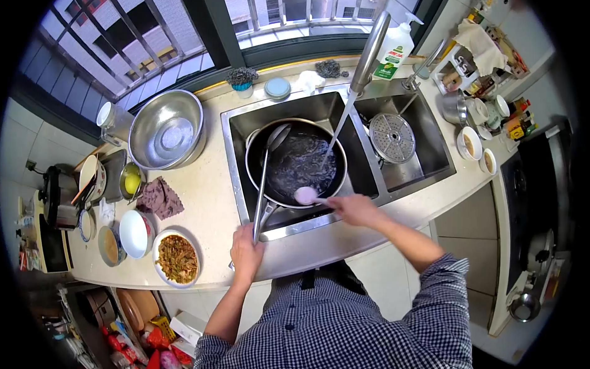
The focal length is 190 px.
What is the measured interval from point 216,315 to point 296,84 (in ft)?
2.195

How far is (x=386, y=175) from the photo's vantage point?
732mm

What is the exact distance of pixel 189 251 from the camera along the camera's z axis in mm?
457

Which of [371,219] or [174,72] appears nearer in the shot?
[371,219]

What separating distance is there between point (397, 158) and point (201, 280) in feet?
2.480

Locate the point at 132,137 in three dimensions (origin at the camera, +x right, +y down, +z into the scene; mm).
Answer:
(-472, -131, 397)

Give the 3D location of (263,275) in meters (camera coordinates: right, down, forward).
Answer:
(-0.082, 0.243, 0.465)

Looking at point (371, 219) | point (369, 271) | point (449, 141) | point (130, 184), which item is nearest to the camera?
point (371, 219)

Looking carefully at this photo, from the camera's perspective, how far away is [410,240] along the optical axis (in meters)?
0.303

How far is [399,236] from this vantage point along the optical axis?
311 mm

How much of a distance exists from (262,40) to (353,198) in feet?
2.207

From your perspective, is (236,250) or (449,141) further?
(449,141)

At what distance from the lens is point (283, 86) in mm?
546

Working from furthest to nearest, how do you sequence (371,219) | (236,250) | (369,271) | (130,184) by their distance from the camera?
(369,271) → (130,184) → (236,250) → (371,219)

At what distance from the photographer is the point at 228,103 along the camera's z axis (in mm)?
550

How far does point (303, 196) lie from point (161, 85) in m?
0.702

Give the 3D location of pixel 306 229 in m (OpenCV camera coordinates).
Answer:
(0.030, 0.119, 0.501)

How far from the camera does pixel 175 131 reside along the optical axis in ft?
1.591

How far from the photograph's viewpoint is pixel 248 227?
1.452 feet

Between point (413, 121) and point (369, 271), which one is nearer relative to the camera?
point (413, 121)

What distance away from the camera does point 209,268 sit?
46.7 centimetres

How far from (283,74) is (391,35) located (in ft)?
1.211

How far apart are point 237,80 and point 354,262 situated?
4.231 ft
